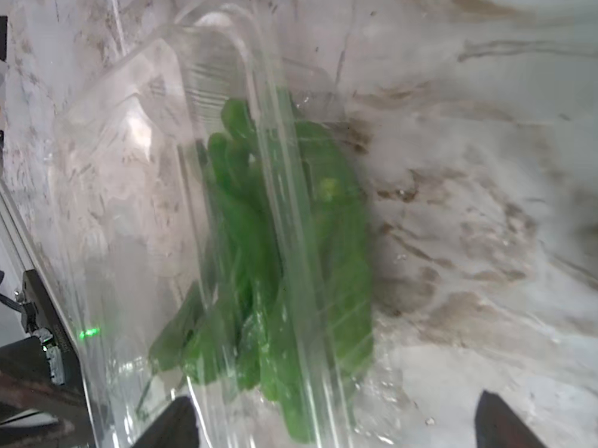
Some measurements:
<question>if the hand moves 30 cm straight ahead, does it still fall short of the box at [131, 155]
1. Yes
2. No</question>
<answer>2</answer>
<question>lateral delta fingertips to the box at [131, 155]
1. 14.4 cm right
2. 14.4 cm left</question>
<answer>2</answer>
